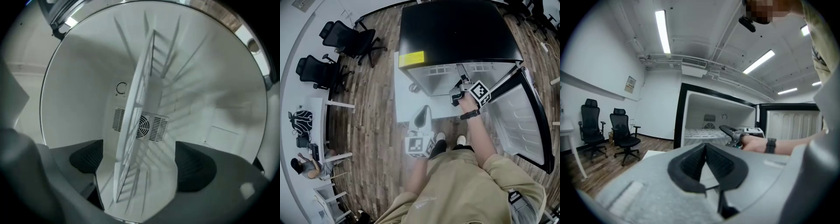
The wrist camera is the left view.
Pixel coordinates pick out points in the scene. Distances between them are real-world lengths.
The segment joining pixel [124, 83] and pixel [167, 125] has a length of 217 millimeters.
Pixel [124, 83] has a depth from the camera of 233 millimeters.
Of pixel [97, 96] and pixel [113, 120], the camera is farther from pixel [113, 120].
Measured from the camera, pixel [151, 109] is 221 millimeters away.
